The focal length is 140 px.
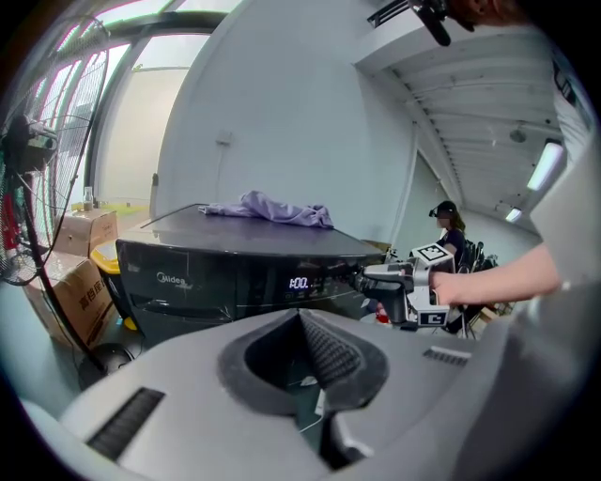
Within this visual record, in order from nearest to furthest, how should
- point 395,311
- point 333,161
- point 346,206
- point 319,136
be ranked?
point 395,311 < point 319,136 < point 333,161 < point 346,206

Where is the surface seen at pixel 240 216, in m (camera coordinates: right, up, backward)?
(-0.190, 0.077, -0.430)

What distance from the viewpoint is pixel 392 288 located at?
24.7cm

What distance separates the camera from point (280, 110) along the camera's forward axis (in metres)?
0.714

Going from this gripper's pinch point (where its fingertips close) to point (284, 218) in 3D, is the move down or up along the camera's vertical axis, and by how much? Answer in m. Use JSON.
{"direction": "up", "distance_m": 0.126}

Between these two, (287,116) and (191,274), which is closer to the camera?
(191,274)

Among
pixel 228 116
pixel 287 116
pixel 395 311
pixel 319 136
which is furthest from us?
pixel 319 136

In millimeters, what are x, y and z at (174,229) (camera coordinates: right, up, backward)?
(-231, 20, -209)

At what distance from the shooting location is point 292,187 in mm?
931

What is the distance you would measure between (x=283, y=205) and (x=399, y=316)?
455 millimetres

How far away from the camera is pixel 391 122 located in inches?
43.26

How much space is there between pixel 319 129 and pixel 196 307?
3.839 ft

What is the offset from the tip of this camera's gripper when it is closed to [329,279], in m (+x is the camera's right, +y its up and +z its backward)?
(0.049, -0.024, -0.160)

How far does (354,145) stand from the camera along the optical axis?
101.2cm

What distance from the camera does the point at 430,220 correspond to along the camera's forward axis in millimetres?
2541

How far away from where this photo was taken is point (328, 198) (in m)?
1.076

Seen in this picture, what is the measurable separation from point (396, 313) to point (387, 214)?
1.584m

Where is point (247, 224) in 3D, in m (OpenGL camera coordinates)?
(-0.133, 0.039, -0.343)

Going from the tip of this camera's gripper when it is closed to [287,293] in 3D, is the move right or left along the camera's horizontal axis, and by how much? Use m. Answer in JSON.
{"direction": "left", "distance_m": 0.030}

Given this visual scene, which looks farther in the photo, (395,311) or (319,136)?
(319,136)

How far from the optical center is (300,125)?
0.801 m

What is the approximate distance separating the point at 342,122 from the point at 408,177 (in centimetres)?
121.3

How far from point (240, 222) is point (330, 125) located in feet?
3.392

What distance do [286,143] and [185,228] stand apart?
856 mm

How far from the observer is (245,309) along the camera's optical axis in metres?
0.214

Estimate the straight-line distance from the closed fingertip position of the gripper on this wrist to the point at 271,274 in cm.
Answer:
11.7

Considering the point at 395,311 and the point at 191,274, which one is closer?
the point at 191,274
